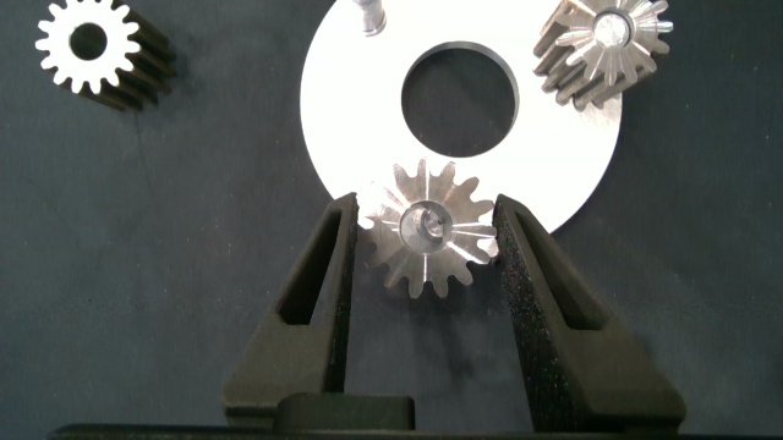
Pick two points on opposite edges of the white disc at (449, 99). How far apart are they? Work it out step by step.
Physical size ~ 13.5 cm
Endpoints: (302, 77), (618, 125)
Size in pixels = sqrt((618 - 302)**2 + (125 - 77)**2) = 320 px
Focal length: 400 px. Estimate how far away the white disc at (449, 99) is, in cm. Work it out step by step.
Distance from the camera = focal length * physical size / size in pixels = 400 * 13.5 / 320 = 16.9 cm
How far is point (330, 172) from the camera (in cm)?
17.0
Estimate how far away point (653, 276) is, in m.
0.173
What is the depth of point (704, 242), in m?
0.173
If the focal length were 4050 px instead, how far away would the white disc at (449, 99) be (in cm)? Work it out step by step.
Distance from the camera = focal length * physical size / size in pixels = 4050 * 13.5 / 320 = 170.9 cm
